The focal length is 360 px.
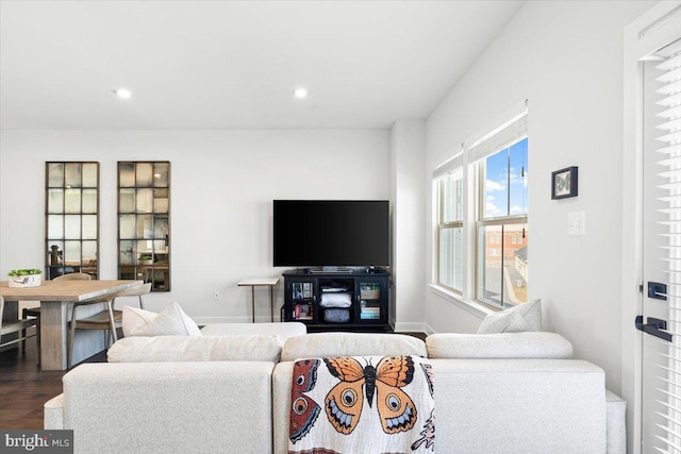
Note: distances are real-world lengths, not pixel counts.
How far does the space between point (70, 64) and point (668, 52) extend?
393 cm

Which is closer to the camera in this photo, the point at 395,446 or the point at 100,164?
the point at 395,446

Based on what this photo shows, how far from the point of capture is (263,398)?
55.2 inches

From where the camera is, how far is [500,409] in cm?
139

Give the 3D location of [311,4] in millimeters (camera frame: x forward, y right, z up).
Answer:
(2242, -182, 1382)

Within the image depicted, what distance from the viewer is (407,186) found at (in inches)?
180

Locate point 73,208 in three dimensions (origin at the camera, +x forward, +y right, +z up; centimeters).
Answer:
(492, -363, 25)

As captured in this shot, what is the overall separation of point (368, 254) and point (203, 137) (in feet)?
9.10

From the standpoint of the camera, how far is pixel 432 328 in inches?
165

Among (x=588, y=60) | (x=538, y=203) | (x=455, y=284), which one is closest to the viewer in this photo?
(x=588, y=60)

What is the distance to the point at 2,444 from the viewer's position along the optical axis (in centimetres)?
155

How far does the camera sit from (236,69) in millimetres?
3133

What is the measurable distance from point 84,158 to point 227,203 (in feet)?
6.66

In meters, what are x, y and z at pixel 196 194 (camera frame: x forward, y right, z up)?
(4.96, -1.98, 0.45)

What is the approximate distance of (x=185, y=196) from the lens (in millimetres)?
4957

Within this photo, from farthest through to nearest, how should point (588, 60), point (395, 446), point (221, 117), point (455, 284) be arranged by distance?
1. point (221, 117)
2. point (455, 284)
3. point (588, 60)
4. point (395, 446)

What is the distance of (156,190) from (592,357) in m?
5.04

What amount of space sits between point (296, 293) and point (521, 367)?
3.44 meters

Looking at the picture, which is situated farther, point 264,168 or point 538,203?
point 264,168

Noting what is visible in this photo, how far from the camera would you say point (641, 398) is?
140 centimetres

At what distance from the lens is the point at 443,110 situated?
3.85 meters

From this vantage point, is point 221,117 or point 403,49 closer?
point 403,49

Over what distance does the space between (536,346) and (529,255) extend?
820 mm
